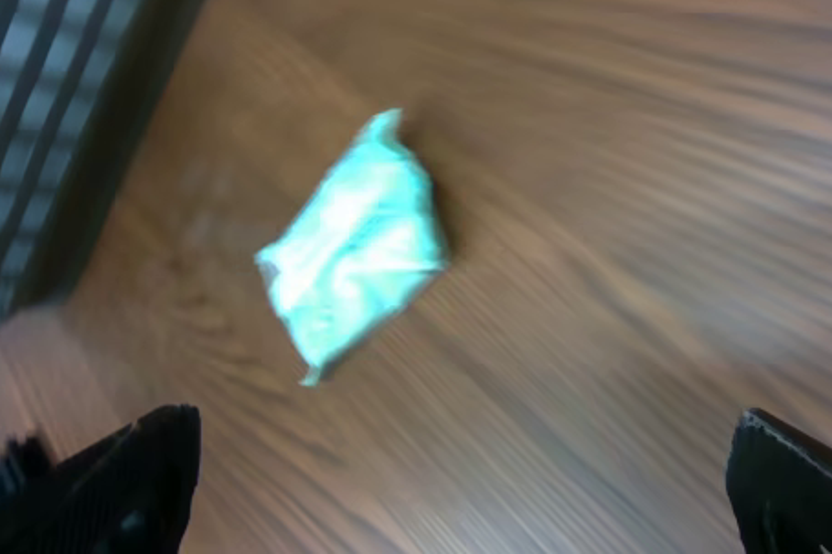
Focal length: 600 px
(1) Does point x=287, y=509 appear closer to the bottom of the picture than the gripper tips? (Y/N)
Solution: Y.
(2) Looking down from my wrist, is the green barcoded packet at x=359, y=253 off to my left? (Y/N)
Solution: Y
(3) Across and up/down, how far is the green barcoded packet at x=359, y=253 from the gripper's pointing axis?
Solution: It's 1.9 inches to the left and 2.2 inches down.
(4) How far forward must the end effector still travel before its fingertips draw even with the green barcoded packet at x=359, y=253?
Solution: I'd say 6.8 inches.
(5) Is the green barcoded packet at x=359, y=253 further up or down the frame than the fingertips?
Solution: The green barcoded packet at x=359, y=253 is further up in the frame.
